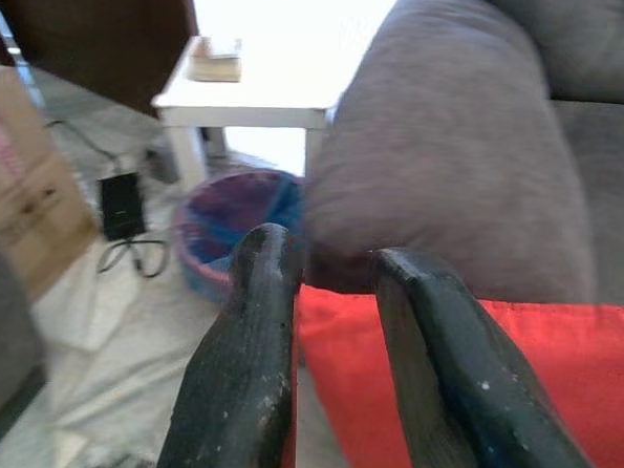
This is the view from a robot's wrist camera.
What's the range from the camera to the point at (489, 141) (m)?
0.368
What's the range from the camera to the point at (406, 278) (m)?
0.079
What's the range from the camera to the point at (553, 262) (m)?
0.328
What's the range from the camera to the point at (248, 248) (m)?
0.092
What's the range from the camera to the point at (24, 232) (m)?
0.813
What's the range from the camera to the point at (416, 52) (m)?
0.477
